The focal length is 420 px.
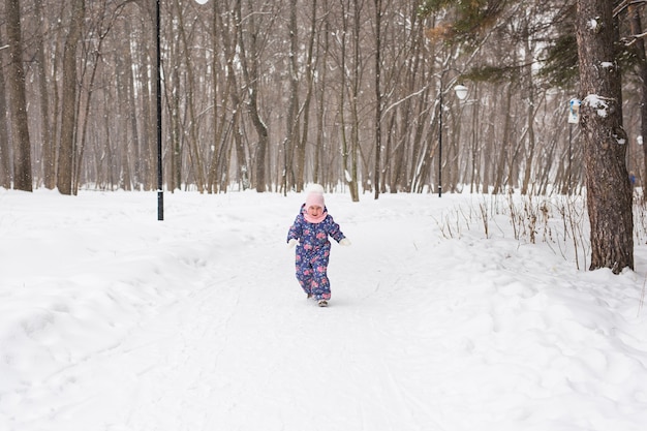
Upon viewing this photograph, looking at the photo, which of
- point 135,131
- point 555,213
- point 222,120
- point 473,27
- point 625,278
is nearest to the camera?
point 625,278

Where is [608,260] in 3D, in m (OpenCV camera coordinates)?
(3.85, 0.61, 5.65)

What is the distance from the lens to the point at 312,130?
1598 inches

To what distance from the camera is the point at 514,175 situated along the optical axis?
3506cm

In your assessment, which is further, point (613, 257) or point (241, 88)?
point (241, 88)

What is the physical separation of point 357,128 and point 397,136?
9345 millimetres

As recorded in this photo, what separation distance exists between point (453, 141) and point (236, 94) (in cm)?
1240

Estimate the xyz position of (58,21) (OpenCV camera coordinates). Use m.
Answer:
(-10.31, -7.55, 16.27)

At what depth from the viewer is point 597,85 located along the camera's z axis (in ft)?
17.6

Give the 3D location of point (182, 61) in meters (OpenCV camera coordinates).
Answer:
(-9.05, -9.87, 26.83)

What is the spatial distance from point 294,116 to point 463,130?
22.8 m

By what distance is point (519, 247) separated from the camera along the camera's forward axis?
7.70 m

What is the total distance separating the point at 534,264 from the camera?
6785 millimetres

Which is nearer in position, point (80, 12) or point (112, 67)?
point (80, 12)

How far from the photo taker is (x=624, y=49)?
8359 mm

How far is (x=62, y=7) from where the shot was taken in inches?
568

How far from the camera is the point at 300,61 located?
84.7 feet

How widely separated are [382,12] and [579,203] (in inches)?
430

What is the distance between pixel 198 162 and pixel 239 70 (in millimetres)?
8174

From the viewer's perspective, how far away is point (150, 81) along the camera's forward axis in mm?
24688

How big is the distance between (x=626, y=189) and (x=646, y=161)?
667 cm

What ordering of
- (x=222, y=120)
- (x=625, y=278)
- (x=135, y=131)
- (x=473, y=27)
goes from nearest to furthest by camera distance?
1. (x=625, y=278)
2. (x=473, y=27)
3. (x=222, y=120)
4. (x=135, y=131)

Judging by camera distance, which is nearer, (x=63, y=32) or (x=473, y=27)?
(x=473, y=27)
